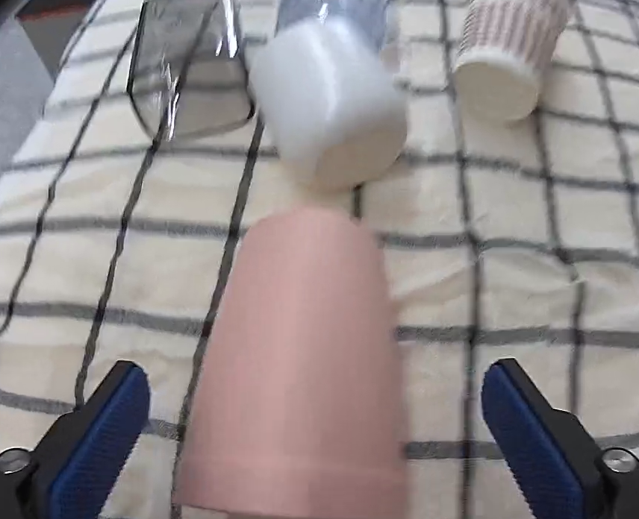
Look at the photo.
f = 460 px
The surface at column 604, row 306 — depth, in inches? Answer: 7.8
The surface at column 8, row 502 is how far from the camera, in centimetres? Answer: 5.6
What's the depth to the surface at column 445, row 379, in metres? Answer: 0.190
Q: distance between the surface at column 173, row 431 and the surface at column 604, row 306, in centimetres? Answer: 21.2
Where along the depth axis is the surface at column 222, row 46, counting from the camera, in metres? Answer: 0.213
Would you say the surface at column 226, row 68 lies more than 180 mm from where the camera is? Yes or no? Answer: yes
